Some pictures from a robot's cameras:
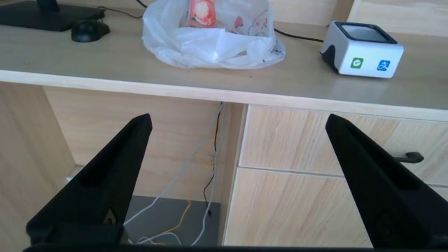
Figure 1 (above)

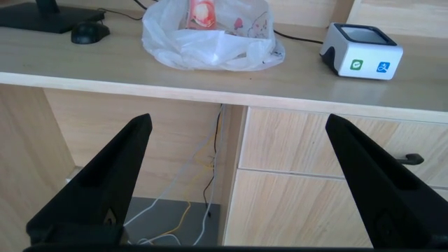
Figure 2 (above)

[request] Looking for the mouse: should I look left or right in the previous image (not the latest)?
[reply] left
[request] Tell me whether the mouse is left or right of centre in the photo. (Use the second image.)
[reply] left
